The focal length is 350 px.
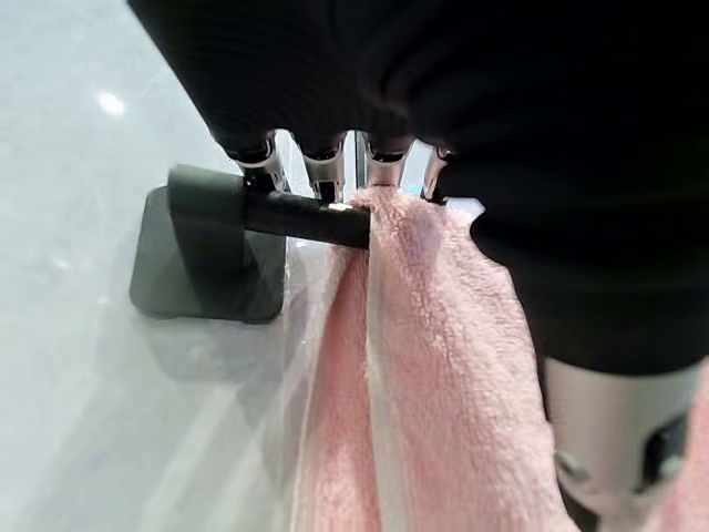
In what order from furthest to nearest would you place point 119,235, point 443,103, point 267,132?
point 119,235
point 267,132
point 443,103

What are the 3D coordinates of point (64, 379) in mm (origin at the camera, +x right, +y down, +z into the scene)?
(-149, 46, 171)

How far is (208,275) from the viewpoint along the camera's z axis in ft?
0.632

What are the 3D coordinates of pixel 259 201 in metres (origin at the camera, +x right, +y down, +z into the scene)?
(-0.042, -0.036, 0.141)

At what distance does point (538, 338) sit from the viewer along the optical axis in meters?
0.067

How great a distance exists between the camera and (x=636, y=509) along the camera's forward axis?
2.73 inches

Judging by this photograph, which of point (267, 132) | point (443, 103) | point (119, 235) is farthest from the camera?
point (119, 235)

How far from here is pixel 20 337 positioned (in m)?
0.170

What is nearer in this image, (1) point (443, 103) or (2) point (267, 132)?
(1) point (443, 103)

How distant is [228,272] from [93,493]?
0.122 metres

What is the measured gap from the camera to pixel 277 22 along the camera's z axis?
57mm

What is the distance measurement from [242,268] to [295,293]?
35 mm

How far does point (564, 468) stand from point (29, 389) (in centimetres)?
22.5

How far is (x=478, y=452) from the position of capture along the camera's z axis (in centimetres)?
14.4

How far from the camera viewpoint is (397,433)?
0.507 ft

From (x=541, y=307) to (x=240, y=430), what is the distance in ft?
0.578

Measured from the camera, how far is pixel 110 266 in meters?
0.197

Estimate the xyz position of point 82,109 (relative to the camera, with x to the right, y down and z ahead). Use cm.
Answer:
(-17.9, -11.5, 21.8)

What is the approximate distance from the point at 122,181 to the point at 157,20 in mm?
190

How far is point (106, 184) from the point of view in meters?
0.210

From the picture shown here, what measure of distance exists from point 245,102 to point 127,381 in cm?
16.8

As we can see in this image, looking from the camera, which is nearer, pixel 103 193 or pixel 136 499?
pixel 136 499
